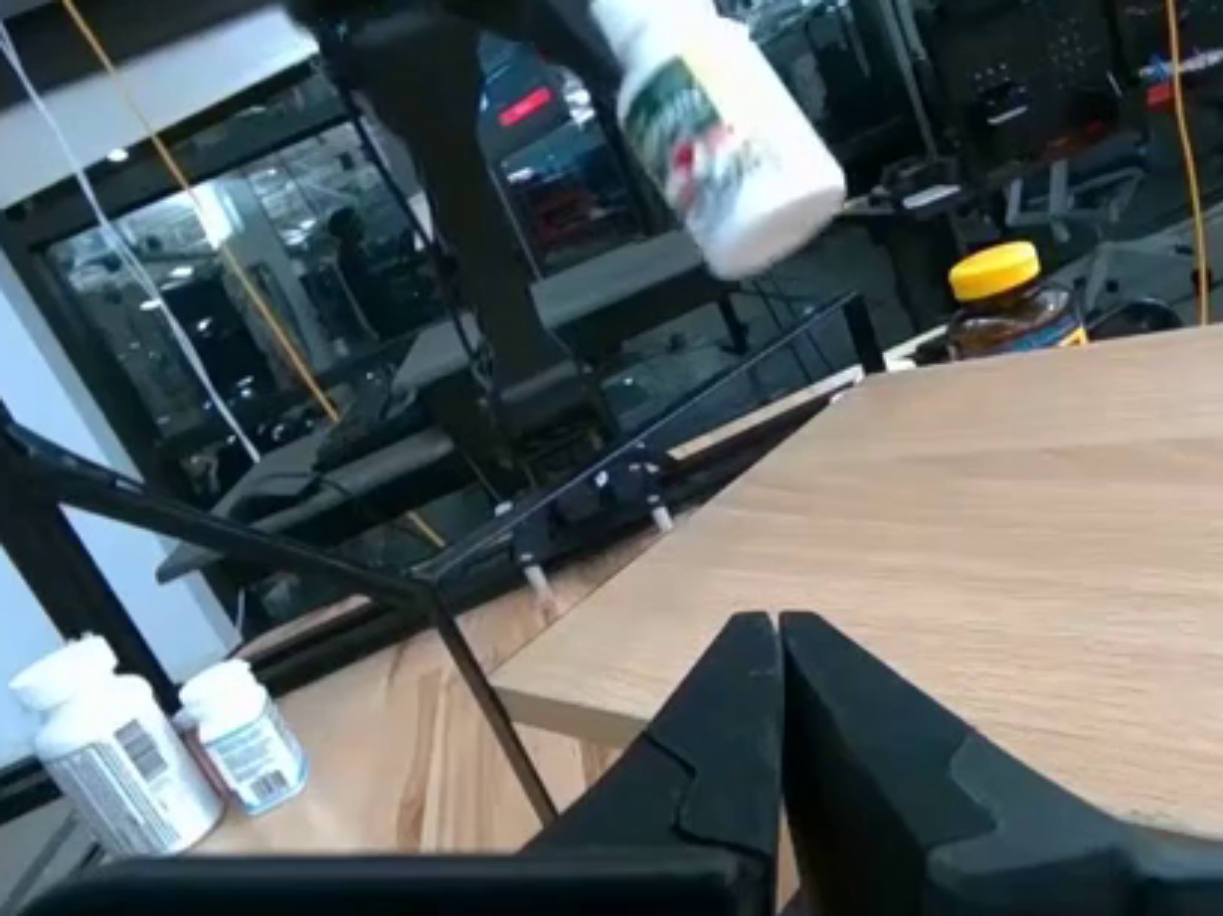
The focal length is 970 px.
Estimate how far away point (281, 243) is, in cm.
359.0
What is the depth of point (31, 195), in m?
3.404
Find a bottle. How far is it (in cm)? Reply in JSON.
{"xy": [741, 165], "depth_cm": 29.9}
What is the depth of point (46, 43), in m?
3.285
